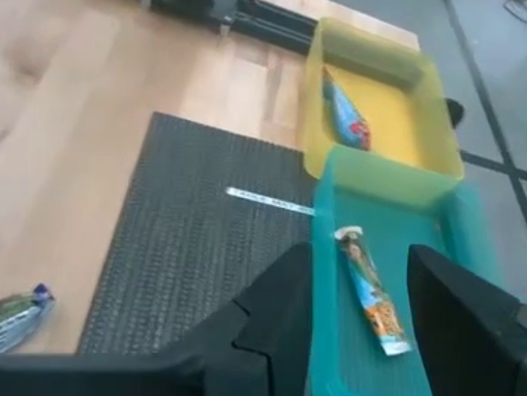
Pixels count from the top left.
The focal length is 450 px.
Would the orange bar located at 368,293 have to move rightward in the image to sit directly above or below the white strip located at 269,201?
No
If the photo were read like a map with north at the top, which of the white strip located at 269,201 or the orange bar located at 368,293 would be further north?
The white strip
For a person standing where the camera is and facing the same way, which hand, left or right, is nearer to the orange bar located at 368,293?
Right
